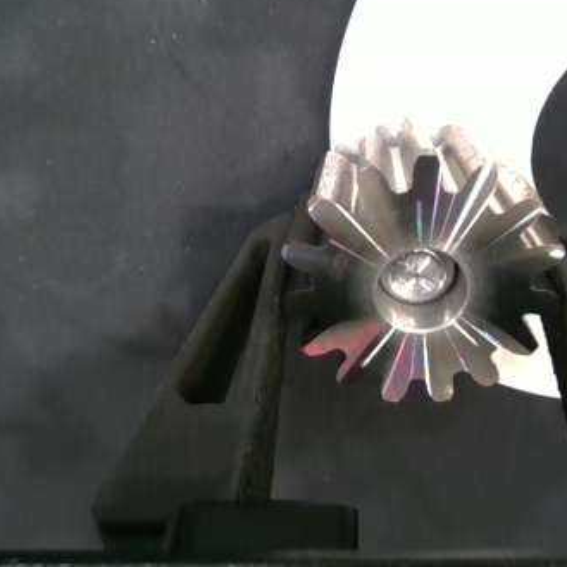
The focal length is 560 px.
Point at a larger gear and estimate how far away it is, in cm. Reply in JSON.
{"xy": [423, 278], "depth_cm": 10.1}
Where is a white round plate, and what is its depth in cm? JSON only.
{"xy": [488, 18], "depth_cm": 11.5}
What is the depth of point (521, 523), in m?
0.180
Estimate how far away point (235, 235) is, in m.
0.143
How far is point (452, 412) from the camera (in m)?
0.164
